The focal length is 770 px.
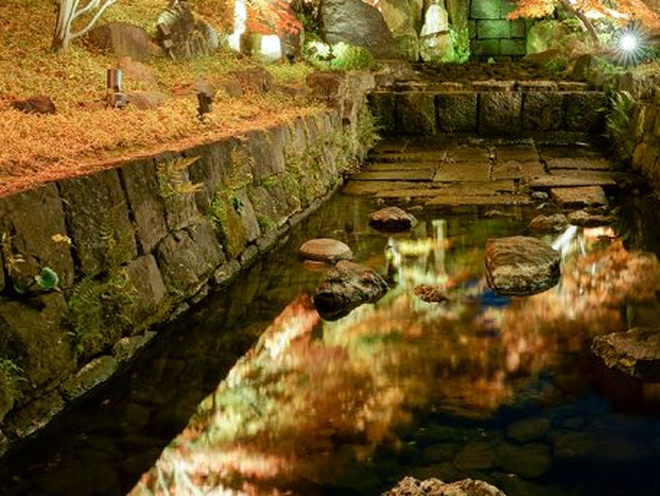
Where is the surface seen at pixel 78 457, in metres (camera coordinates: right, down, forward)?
(-1.24, 1.08, 4.65)

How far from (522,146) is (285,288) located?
28.9 feet

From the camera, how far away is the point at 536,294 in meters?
6.65

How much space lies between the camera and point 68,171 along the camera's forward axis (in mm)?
5759

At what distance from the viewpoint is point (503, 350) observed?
18.1 feet

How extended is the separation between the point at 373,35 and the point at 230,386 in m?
15.5

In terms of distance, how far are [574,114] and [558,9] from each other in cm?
623

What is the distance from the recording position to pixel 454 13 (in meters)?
24.5

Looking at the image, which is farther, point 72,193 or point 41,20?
point 41,20

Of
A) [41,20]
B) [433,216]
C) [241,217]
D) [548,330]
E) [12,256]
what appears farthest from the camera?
[41,20]

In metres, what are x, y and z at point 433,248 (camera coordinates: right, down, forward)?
(1.15, 0.00, 8.39)

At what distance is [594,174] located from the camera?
1181cm

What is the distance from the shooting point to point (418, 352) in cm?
566

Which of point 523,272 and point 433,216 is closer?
point 523,272

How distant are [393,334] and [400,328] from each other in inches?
4.6

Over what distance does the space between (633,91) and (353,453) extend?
457 inches

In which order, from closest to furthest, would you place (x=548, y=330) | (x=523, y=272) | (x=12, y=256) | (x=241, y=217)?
(x=12, y=256) < (x=548, y=330) < (x=523, y=272) < (x=241, y=217)

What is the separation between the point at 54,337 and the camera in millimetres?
5137

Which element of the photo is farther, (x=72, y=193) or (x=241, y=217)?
(x=241, y=217)

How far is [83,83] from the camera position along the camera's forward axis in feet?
31.9

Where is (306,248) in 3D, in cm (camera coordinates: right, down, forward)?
(-17, -1, 829)

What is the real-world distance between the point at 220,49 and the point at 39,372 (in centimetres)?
1143

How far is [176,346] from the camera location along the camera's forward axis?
6.17m
